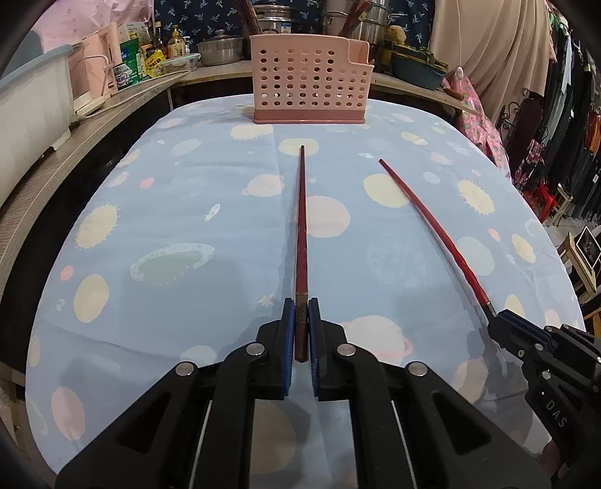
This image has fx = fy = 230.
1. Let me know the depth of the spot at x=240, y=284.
Roughly 0.152 meters.
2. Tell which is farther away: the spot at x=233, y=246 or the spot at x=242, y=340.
My answer is the spot at x=233, y=246.
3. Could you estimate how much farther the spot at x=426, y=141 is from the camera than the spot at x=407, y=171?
0.071 meters behind.
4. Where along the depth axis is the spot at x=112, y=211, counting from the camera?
0.191 meters or so.
